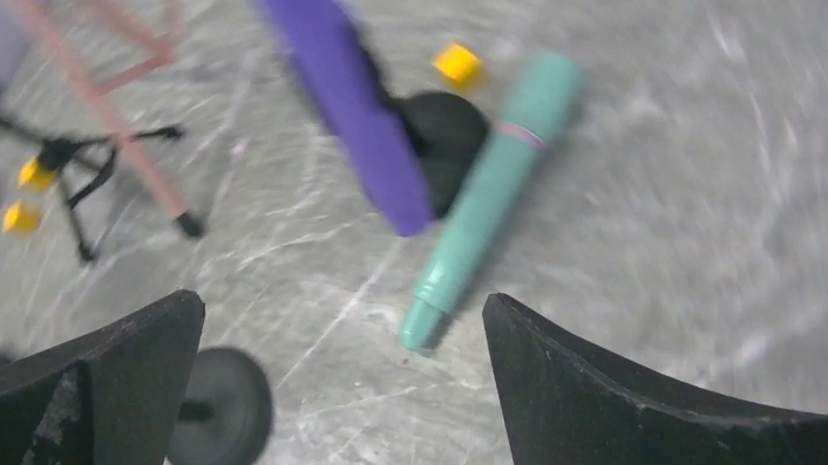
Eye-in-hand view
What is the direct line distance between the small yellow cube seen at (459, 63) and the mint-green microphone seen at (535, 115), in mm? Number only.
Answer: 89
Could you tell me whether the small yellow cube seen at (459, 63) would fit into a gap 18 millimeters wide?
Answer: no
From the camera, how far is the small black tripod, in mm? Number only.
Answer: 510
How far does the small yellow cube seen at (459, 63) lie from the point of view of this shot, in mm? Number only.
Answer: 411
